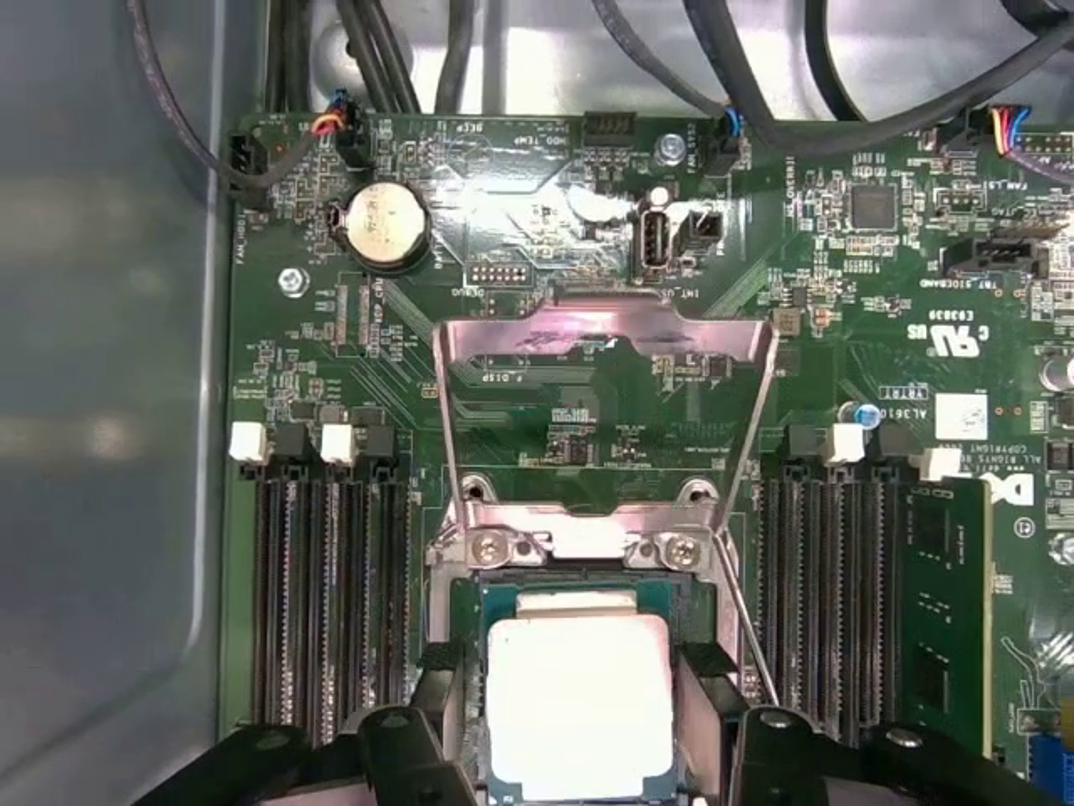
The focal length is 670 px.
Which way does the cpu slide in the picture if it's pulled away from the round coin battery at (383, 224), left or right? Answer: right
Suppose the round coin battery at (383, 224) and the cpu swapped positions. From the camera's view, which side of the cpu would the round coin battery at (383, 224) sit on, left or right? Answer: right
